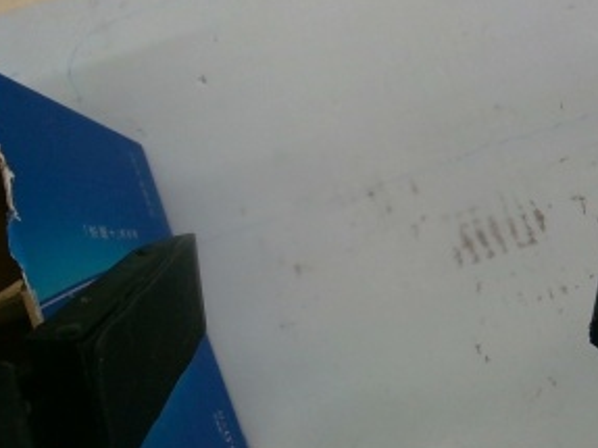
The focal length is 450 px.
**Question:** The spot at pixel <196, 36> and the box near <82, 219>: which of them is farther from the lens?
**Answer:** spot at pixel <196, 36>

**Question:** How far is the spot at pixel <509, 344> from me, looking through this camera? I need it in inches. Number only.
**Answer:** 12.4

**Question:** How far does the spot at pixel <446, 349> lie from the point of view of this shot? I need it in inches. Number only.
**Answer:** 12.6

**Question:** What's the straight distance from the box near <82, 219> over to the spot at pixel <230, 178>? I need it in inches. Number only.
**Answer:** 5.0

